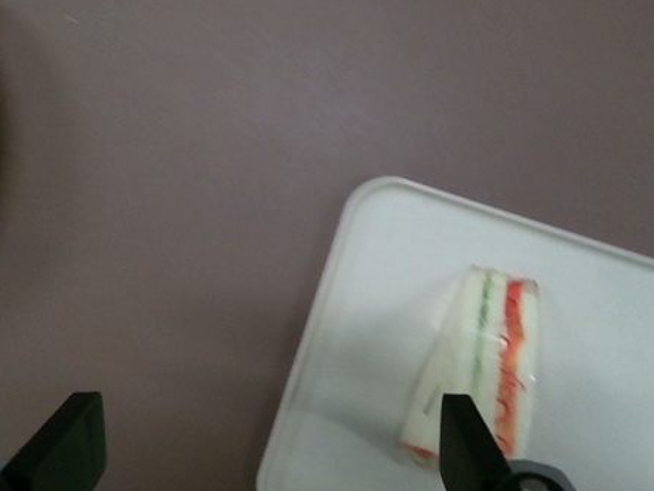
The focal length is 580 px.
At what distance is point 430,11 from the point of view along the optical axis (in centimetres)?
40.2

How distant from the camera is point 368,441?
16.52 inches

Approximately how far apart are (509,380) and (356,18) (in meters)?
0.278

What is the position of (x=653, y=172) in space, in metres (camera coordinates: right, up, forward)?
(0.227, 0.051, 0.398)

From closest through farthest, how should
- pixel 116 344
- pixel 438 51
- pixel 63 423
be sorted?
1. pixel 63 423
2. pixel 438 51
3. pixel 116 344

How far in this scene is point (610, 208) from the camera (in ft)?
1.318

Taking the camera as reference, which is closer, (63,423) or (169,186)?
(63,423)

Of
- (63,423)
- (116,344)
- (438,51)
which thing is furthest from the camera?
(116,344)

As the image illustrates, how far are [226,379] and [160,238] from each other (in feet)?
0.376

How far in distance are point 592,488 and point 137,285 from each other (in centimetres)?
35.7

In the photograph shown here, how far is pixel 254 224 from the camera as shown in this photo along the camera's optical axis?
420mm

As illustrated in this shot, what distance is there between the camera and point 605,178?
0.401m

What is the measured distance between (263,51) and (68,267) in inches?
8.55

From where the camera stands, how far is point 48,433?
125 mm

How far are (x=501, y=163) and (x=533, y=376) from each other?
0.150m

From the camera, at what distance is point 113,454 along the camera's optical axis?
43.8 centimetres

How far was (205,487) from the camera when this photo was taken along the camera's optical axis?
0.435 meters

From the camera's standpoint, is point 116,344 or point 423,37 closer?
point 423,37

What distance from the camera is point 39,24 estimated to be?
0.420 meters

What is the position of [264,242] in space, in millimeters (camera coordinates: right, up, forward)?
(-45, 3, 420)

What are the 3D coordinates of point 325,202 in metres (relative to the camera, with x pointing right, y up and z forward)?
(-0.001, 0.031, 0.415)

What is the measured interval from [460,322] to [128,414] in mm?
255

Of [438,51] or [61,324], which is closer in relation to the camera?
[438,51]
